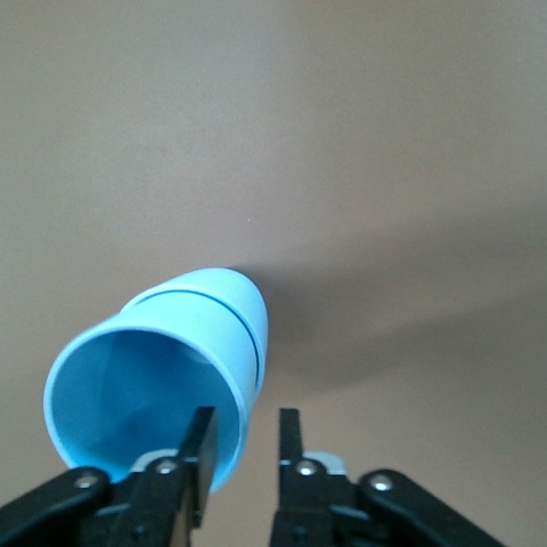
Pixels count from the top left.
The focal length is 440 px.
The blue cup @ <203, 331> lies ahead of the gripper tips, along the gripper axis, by 0.9cm.
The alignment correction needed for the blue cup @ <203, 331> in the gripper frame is 1.8cm to the left and 3.8cm up.
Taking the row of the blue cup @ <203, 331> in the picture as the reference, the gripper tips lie below it.
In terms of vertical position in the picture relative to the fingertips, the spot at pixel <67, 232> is further up.
